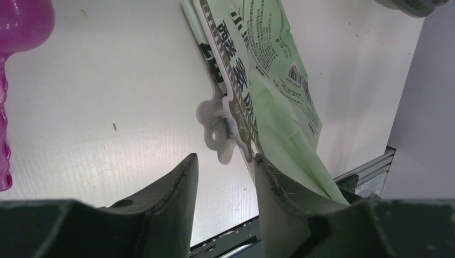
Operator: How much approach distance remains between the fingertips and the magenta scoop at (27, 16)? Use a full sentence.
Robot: The approach-axis offset between the TCP and the magenta scoop at (27, 16) is 6.6 cm.
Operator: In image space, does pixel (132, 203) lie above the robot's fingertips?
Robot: No.
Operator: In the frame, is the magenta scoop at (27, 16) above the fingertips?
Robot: Yes.
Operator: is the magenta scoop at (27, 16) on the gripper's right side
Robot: No
